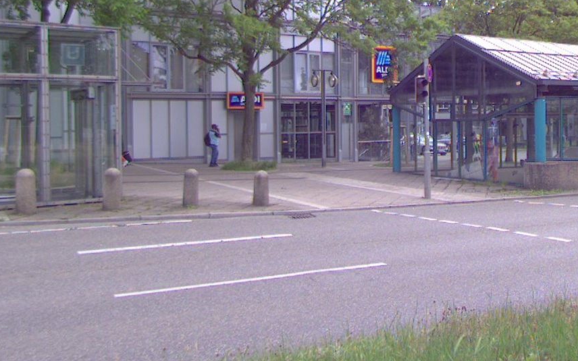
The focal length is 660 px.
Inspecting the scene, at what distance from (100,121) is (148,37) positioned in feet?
48.3

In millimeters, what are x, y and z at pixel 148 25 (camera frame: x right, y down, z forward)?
(-5774, -6260, 29016)

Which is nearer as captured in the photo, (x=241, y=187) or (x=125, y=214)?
(x=125, y=214)

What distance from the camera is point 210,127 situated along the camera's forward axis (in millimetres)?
27592

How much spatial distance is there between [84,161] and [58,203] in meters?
1.54

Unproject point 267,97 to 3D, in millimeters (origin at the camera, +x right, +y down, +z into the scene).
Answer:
(-949, -3747, 31820)

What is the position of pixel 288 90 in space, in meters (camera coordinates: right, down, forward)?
(0.04, -4.15, 32.12)

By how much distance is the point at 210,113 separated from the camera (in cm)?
3064

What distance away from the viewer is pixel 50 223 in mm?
12363

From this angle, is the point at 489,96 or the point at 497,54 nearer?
the point at 497,54

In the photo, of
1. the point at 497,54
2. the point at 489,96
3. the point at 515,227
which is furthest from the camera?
the point at 489,96

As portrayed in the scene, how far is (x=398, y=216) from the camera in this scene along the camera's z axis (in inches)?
477

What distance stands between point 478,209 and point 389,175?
320 inches

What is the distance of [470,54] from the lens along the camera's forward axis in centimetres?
2247

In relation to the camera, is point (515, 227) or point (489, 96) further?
point (489, 96)

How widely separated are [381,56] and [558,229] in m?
25.3

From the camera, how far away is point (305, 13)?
91.1 ft

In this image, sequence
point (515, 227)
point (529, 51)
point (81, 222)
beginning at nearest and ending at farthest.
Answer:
point (515, 227), point (81, 222), point (529, 51)

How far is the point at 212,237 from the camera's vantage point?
32.9 feet

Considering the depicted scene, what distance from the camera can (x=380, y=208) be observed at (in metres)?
13.3

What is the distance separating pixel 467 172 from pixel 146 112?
48.3 feet

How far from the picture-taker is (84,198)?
1440 centimetres

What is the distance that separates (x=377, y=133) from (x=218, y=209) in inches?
1041
